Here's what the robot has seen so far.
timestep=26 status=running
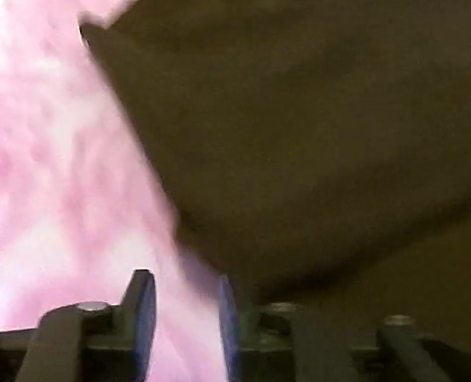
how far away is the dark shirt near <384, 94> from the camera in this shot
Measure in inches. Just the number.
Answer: 9.6
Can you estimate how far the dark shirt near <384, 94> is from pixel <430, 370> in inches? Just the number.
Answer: 7.3
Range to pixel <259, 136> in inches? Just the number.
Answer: 9.5
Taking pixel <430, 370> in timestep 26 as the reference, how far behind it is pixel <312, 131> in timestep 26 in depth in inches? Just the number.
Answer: 6.2
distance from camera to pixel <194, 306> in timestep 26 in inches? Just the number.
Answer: 8.1
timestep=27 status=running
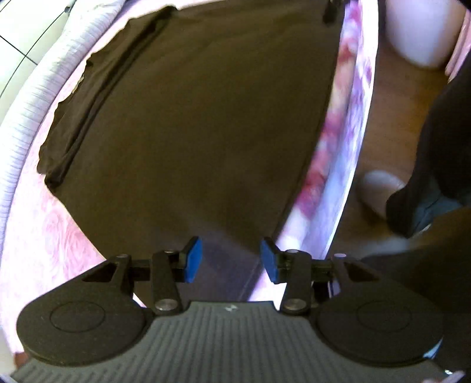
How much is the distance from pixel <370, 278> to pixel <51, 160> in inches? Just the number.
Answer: 20.2
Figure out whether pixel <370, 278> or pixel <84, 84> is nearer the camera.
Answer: pixel <370, 278>
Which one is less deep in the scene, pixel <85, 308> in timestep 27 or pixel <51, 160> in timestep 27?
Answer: pixel <85, 308> in timestep 27
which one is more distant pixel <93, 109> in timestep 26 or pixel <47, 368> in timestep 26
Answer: pixel <93, 109> in timestep 26
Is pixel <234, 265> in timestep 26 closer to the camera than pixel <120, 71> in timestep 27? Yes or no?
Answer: yes
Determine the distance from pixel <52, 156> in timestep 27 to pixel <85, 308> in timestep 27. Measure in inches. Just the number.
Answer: 17.7
